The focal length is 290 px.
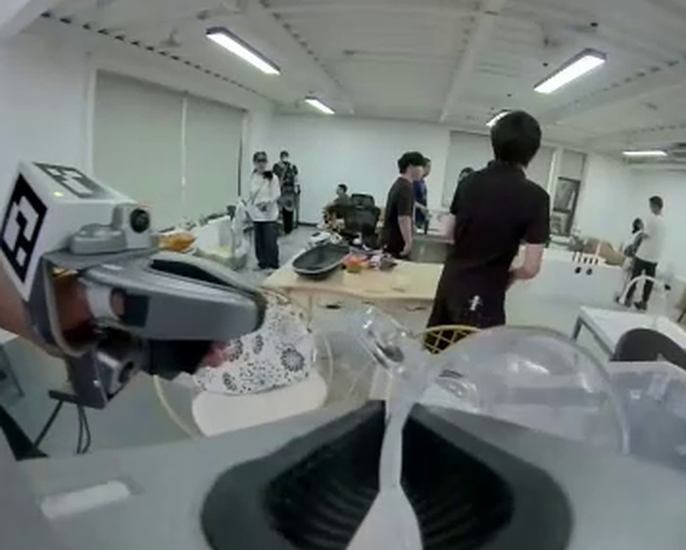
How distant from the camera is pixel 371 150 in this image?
5.079 meters

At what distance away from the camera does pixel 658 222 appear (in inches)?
102.42

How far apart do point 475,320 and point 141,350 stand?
120.6cm

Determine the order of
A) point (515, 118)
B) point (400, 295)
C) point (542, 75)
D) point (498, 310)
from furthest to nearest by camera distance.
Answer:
point (542, 75)
point (400, 295)
point (498, 310)
point (515, 118)

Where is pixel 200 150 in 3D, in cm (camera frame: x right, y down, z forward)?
(-248.3, -207.1, 460.5)

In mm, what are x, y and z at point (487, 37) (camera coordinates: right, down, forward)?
(1130, -1992, 1789)

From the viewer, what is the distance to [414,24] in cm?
209.6

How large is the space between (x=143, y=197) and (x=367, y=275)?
3.693m

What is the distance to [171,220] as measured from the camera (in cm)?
440.2

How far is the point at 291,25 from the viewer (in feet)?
7.896

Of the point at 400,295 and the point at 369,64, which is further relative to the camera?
the point at 369,64

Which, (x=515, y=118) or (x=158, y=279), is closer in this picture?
(x=158, y=279)

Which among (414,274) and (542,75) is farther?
(542,75)

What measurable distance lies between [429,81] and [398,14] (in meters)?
1.780

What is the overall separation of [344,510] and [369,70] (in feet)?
14.583

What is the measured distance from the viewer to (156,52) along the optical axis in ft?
9.542

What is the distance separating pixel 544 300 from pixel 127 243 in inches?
173.53

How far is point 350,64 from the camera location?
3319mm

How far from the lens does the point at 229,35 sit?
196.6 centimetres

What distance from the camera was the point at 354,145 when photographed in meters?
5.125

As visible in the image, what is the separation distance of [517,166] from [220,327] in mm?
1176

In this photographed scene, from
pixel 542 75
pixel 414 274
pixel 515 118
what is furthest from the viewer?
pixel 542 75

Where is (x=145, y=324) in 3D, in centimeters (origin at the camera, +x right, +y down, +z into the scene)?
(-10.8, 2.7, 14.7)
